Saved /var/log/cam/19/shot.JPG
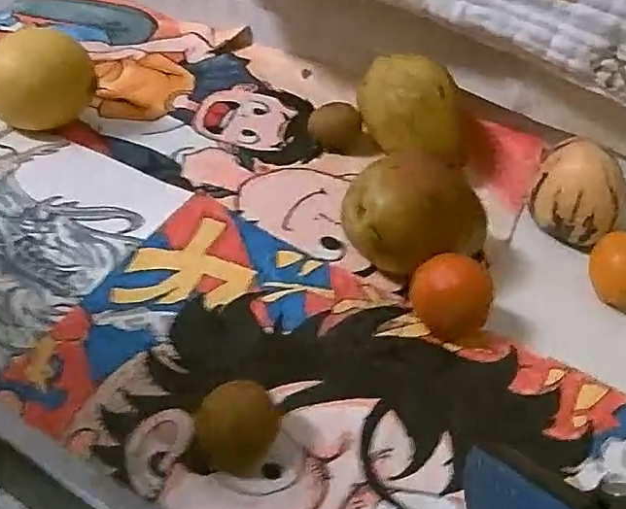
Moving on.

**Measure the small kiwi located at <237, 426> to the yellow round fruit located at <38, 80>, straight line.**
Somewhere around 0.214 m.

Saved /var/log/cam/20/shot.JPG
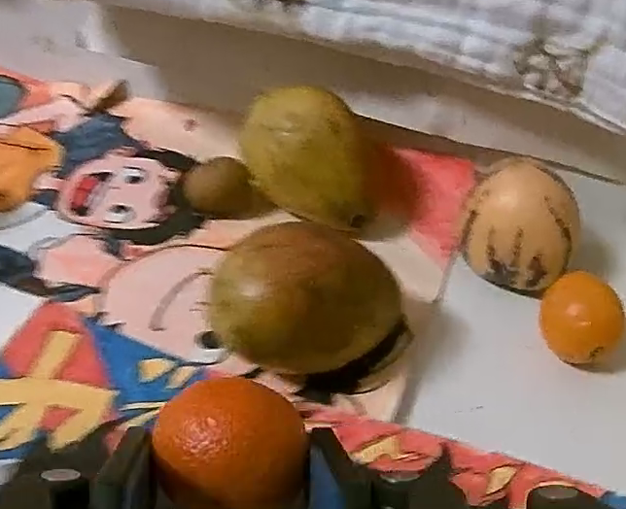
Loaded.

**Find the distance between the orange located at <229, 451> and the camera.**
About 0.131 m.

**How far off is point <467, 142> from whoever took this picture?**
Depth: 0.329 m.

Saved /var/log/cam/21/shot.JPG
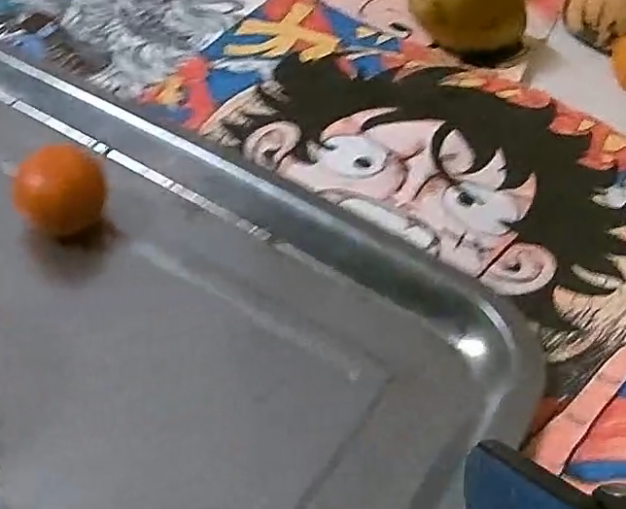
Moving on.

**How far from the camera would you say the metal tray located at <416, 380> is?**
Roughly 0.231 m.

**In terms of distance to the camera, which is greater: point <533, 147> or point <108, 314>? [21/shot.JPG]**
Point <533, 147> is more distant.

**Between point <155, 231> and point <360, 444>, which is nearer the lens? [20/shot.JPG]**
Should be point <360, 444>.

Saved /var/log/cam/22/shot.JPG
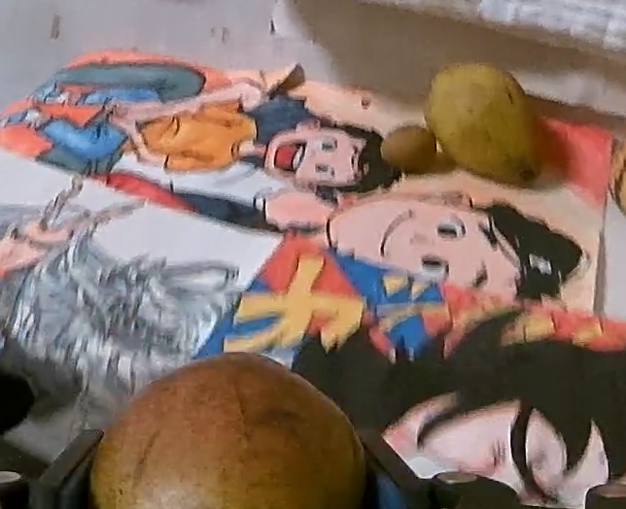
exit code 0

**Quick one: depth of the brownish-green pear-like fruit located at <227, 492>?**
0.097 m.

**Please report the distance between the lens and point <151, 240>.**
Roughly 0.328 m from the viewpoint.

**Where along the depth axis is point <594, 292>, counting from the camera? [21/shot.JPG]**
About 0.272 m from the camera.

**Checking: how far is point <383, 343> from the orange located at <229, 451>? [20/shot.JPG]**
roughly 0.146 m

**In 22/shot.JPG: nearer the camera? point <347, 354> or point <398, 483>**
Point <398, 483> is the nearer one.

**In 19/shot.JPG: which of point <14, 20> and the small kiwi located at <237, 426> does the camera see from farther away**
Point <14, 20> is further.

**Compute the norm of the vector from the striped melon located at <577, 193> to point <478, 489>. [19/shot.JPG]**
Close to 0.250 m.

